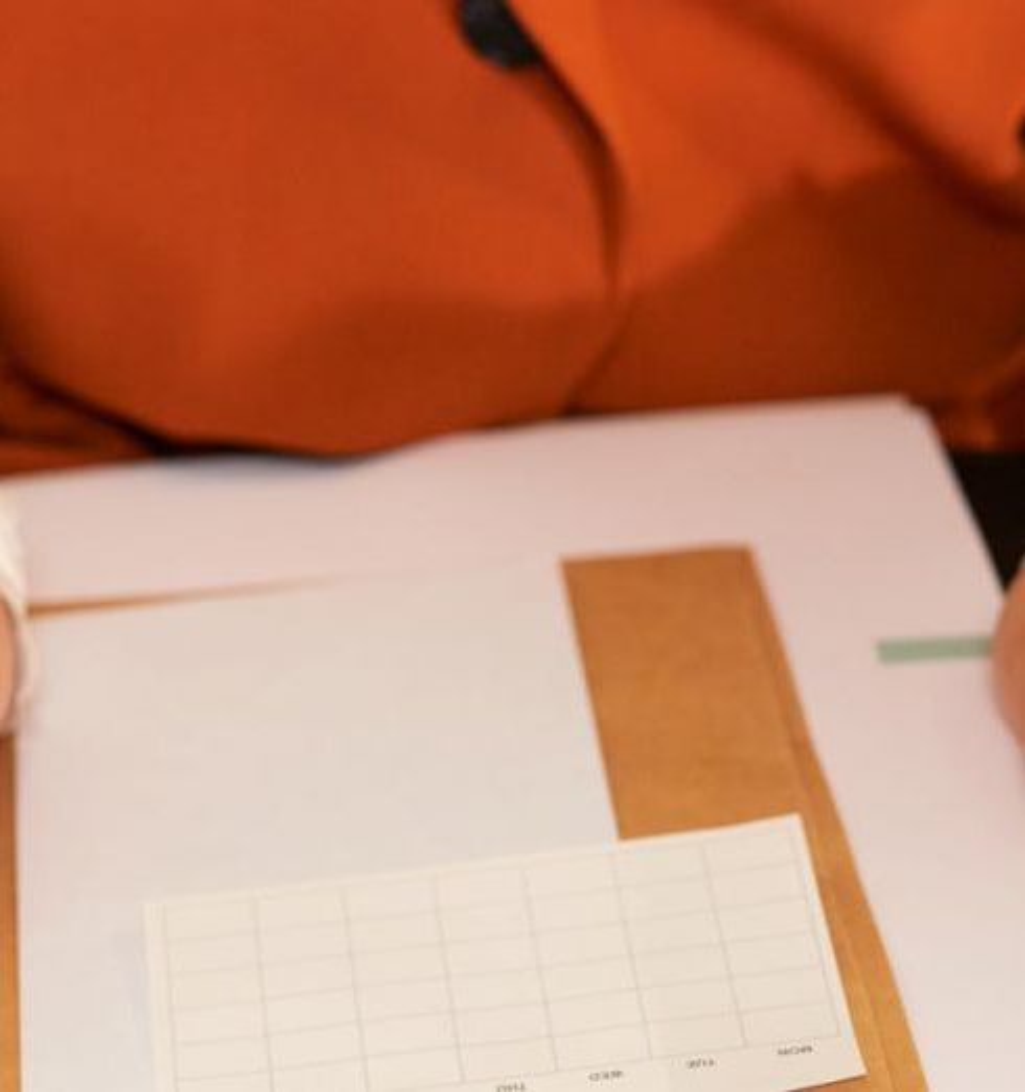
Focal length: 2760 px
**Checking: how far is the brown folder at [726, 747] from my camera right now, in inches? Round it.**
About 26 inches.

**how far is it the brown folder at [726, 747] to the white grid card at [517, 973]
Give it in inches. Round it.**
About 3 inches.

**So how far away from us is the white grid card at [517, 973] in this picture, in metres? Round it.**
About 0.62 metres.

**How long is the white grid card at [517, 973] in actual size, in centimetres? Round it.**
About 15 centimetres.

